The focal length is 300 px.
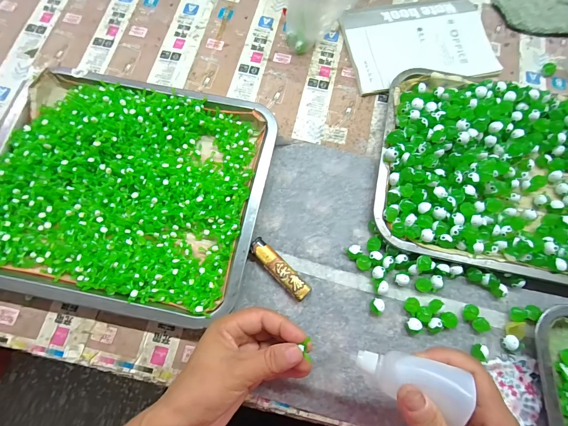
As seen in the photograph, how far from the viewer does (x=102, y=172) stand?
35.2cm

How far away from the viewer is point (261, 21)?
0.43m

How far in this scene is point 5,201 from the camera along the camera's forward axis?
34.6 centimetres

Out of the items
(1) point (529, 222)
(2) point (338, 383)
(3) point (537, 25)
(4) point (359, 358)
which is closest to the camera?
(4) point (359, 358)

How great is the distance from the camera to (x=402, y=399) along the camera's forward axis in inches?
8.18

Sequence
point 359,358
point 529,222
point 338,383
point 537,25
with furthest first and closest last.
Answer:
point 537,25 → point 529,222 → point 338,383 → point 359,358

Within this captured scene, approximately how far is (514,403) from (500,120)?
1.000ft

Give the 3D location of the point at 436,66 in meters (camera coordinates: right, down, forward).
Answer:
(0.205, -0.198, 0.398)

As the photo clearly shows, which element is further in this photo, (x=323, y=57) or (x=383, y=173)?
(x=323, y=57)

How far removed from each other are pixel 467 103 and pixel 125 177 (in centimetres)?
40.5

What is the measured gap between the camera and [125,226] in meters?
0.34

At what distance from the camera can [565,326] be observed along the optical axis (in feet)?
1.01

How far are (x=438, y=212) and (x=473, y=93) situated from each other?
164 millimetres

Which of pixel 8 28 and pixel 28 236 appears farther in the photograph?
pixel 8 28

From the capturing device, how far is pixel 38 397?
36.88 inches

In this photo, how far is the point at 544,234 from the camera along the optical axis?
1.085 feet

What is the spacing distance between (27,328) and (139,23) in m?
0.40

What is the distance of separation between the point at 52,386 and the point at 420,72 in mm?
1236

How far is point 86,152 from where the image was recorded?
353 mm

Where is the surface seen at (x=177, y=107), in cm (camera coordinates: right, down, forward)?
(-12.6, -12.5, 36.7)

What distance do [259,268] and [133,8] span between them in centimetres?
41.5

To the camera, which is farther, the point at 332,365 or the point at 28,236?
the point at 28,236

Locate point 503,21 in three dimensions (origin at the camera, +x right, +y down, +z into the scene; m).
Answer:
(0.318, -0.278, 0.422)
